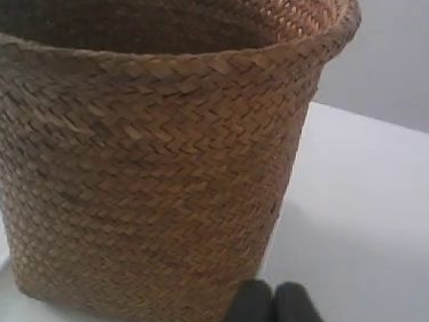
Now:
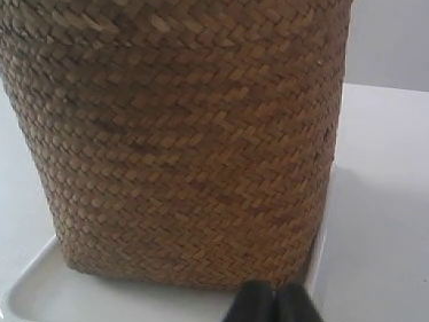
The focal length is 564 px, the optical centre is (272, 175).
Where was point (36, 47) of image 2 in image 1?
[14, 128]
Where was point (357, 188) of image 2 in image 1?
[295, 226]
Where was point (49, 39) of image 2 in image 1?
[28, 128]
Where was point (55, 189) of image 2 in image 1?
[15, 232]
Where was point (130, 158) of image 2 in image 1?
[90, 225]
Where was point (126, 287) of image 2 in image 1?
[72, 315]
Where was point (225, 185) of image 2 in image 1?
[175, 254]
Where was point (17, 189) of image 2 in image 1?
out of view
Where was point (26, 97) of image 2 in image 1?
out of view
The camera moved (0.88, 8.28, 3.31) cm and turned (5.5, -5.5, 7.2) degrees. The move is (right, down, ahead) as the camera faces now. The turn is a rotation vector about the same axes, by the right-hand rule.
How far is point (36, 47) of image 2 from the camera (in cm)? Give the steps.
Match in image 1: (14, 128)
Lens distortion: small
With the camera's turn undone = (14, 128) rotated by (-5.5, 5.5, -7.2) degrees = (77, 211)
Parallax in y = 211 - 47 = 164 px
Pixels from centre = 211 - 175 = 36 px
Depth = (focal length · move down - pixels from centre · move ahead) / parallax = (564 · 8.28 - 36 · 3.31) / 164 = (4669.92 - 119.16) / 164 = 4550.76 / 164 = 27.7 cm
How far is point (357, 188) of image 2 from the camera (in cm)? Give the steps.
Match in image 1: (295, 226)
Lens distortion: small
With the camera's turn undone = (295, 226) rotated by (-5.5, 5.5, -7.2) degrees = (360, 275)
Parallax in y = 275 - 188 = 87 px
Pixels from centre = 275 - 175 = 100 px
Depth = (focal length · move down - pixels from centre · move ahead) / parallax = (564 · 8.28 - 100 · 3.31) / 87 = (4669.92 - 331) / 87 = 4338.92 / 87 = 49.9 cm
